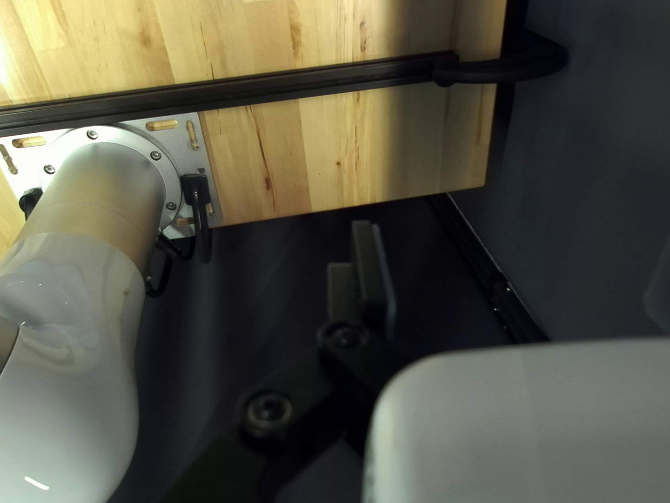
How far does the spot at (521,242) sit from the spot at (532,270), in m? It's about 0.036 meters.
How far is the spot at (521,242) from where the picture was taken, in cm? The camera is 61.0 centimeters from the spot at (521,242).
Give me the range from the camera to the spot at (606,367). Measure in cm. I'd estimate 7.6 centimeters.
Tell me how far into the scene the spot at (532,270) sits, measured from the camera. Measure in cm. Roughly 59.6 centimeters.
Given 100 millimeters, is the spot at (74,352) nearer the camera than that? no
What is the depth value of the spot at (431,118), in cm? Maybe 48.2 centimeters.
